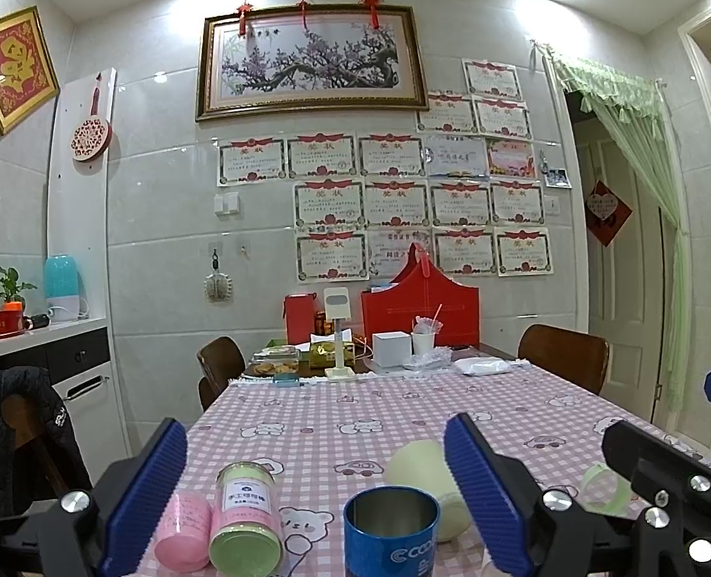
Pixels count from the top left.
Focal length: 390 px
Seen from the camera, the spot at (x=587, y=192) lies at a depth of 89 inches.
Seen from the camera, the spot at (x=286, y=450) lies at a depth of 22 inches.
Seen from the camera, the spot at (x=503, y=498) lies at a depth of 3 inches.
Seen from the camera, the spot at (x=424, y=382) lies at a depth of 36 inches.
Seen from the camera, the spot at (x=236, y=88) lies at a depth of 57 inches.
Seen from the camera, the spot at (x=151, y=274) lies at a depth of 57 inches.
